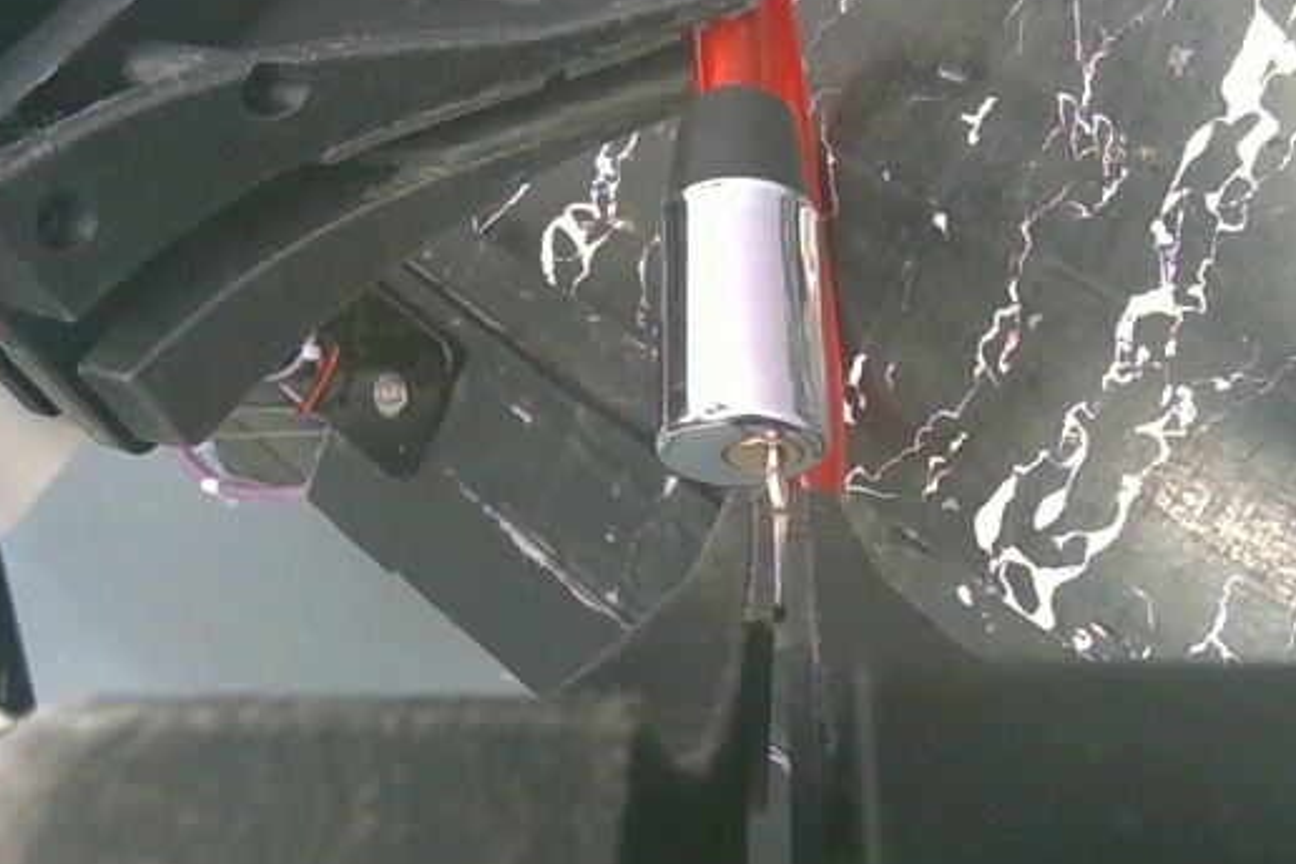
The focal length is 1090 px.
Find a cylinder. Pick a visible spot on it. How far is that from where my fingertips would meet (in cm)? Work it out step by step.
Where the fingertips would meet: pixel (745, 502), depth: about 14.9 cm
Cylinder: pixel (744, 385), depth: about 14.8 cm
Ahead = object depth - fingertip depth = 14.8 - 14.9 = -0.1 cm
Right of the fingertips: about 0.0 cm
Down from the fingertips: about -1.6 cm
Total distance = sqrt(ahead^2 + right^2 + down^2) = sqrt((-0.1)^2 + 0.0^2 + (-1.6)^2) = 1.6 cm
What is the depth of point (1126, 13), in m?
0.327
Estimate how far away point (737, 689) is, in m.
0.080
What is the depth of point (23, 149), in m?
0.135
